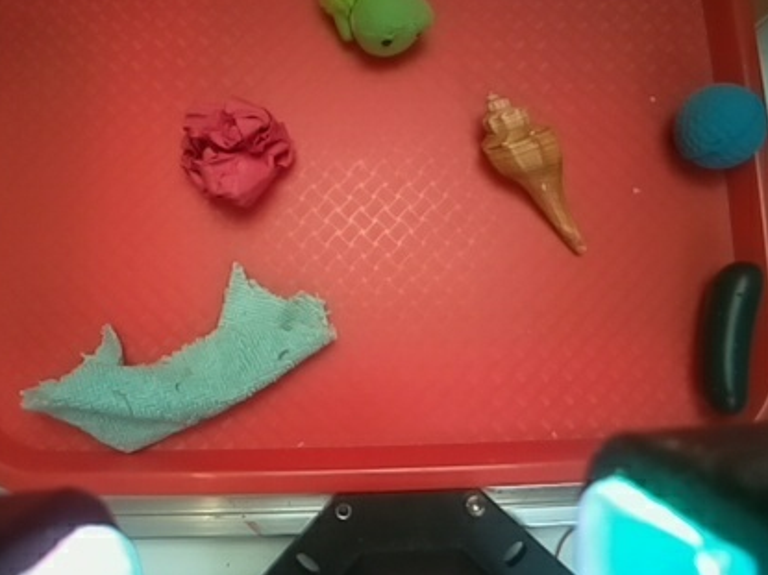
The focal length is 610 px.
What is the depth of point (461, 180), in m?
0.306
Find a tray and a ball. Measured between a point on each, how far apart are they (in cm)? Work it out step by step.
Tray: pixel (495, 352), depth ≈ 29.9 cm
Ball: pixel (720, 126), depth ≈ 28.5 cm
Gap across the image ≈ 15.3 cm
Depth gap = 29.9 − 28.5 = 1.4 cm
Total distance = √(gap across the image² + depth gap²) = √(15.3² + 1.4²) = 15.4 cm
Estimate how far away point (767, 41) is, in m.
0.321
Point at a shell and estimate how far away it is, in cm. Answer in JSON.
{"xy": [524, 152], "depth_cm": 28.9}
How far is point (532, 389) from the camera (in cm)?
29.8
